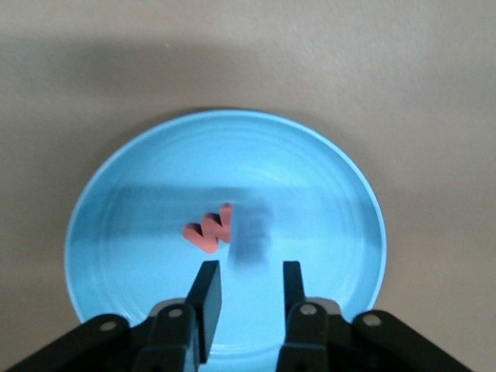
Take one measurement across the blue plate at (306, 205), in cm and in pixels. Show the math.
True size ≈ 19.4 cm
Opposite edges: (90, 181), (375, 298)
Size in pixels = √((375 − 90)² + (298 − 181)²) = 308 px
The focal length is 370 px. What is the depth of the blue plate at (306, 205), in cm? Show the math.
Depth = focal length × true size ÷ size in pixels = 370 × 19.4 ÷ 308 = 23.3 cm
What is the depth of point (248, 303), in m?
0.256
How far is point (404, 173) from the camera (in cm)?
25.4
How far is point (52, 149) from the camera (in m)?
0.226
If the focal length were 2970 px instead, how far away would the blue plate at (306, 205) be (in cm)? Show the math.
Depth = focal length × true size ÷ size in pixels = 2970 × 19.4 ÷ 308 = 187.1 cm
